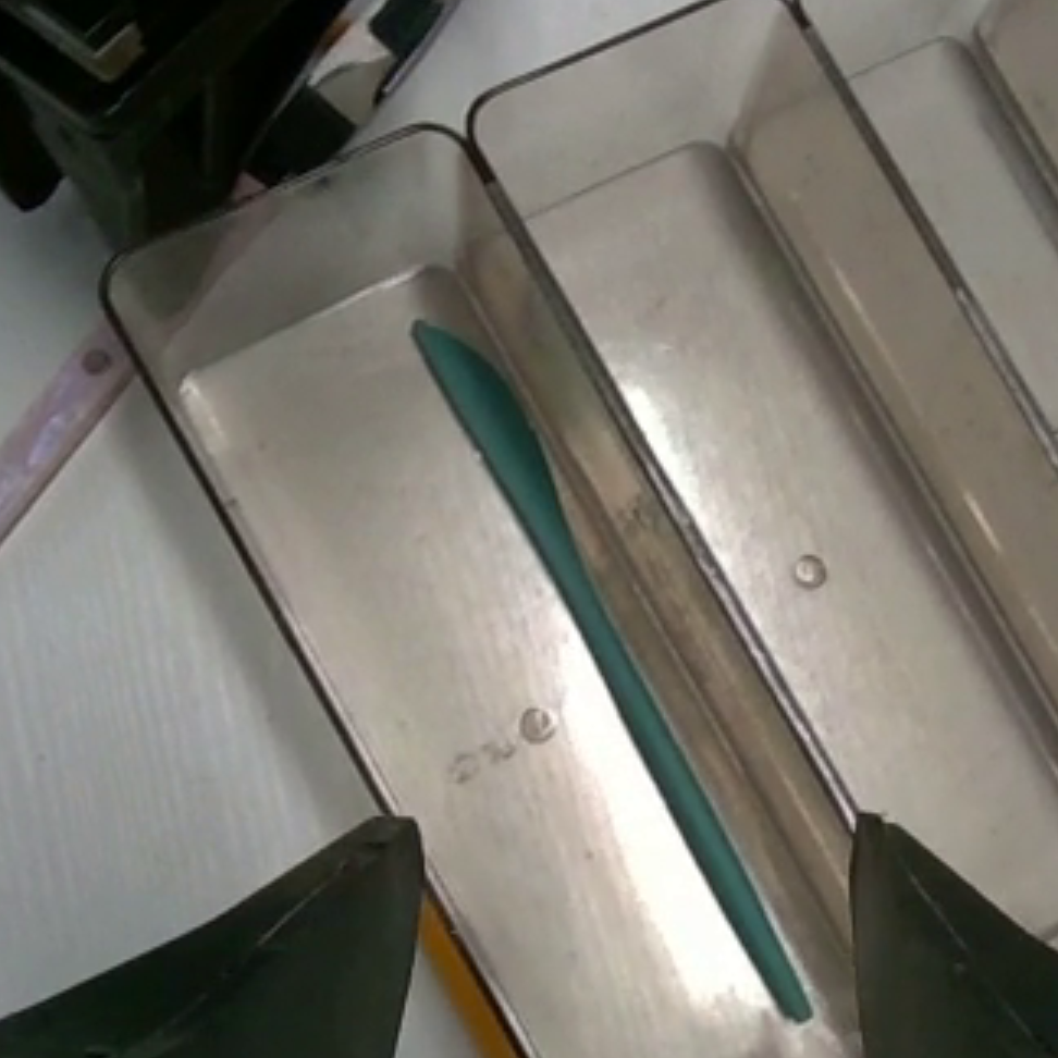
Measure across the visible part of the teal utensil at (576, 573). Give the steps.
Physical size ≈ 18.6 cm
Opposite edges: (444, 330), (812, 1010)
Size in the image = √((812 - 444)² + (1010 - 330)²) = 773 px
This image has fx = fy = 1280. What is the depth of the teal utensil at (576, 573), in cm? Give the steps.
Distance = focal length · physical size / size in the image = 1280 · 18.6 / 773 = 30.8 cm
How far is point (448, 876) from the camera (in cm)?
29.6
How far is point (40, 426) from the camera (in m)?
0.291
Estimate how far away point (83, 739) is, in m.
0.285
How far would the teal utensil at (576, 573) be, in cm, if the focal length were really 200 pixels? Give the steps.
Distance = focal length · physical size / size in the image = 200 · 18.6 / 773 = 4.8 cm
